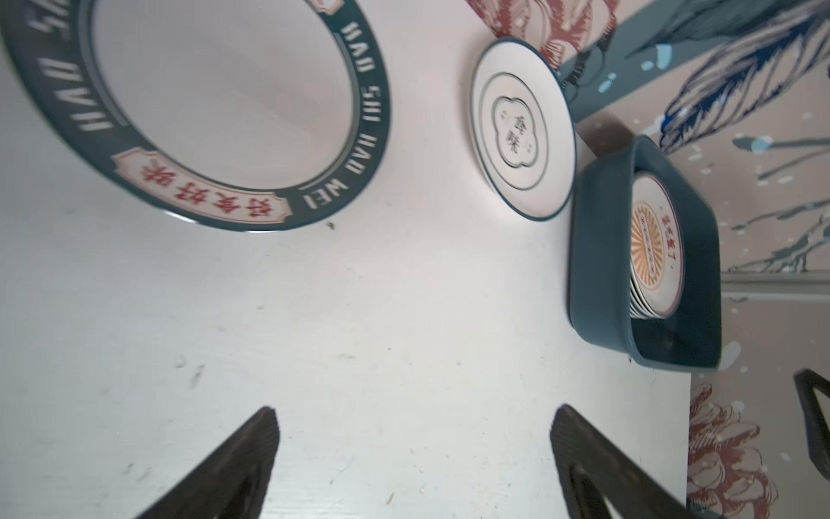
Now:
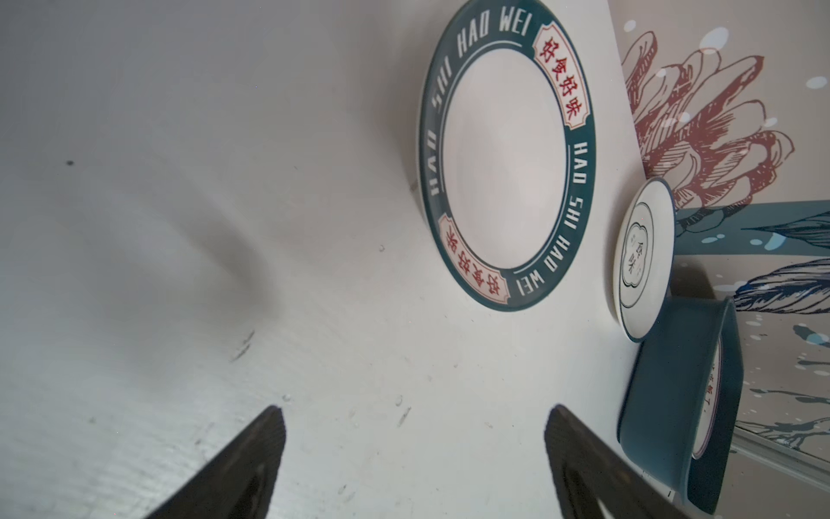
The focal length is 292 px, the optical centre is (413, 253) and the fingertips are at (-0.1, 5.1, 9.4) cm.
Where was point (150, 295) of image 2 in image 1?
out of view
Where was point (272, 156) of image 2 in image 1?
out of view
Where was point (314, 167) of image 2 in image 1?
out of view
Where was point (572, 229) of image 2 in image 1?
[376, 122]
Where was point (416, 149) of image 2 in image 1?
[18, 82]
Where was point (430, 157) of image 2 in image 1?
[68, 89]
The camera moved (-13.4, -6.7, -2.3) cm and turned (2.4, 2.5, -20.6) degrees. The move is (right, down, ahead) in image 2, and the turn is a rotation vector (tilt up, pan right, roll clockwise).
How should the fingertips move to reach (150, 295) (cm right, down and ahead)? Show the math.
Match in image 1: out of view, so can't triangulate
Depth by eye ≈ 9.9 cm
Right of the camera = (x − centre x) × depth ÷ focal length = (150 − 413) × 9.9 ÷ 292 = -8.9 cm
Down from the camera = (y − centre y) × depth ÷ focal length = (295 − 253) × 9.9 ÷ 292 = 1.4 cm
From the fingertips = (right, down, depth) − fingertips = (-8.9, 1.4, 9.9) − (-0.1, 5.1, 9.4) = (-8.8, -3.7, 0.5) cm
Is that point where the fingertips would close? no
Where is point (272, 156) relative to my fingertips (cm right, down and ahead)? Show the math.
Match in image 1: out of view, so can't triangulate
Depth by eye ≈ 11.8 cm
Right of the camera ≈ -5.7 cm
Down from the camera ≈ -3.6 cm
From the fingertips = (right, down, depth) − fingertips = (-5.7, -3.6, 11.8) − (-0.1, 5.1, 9.4) = (-5.6, -8.7, 2.4) cm
Is that point where the fingertips would close? no
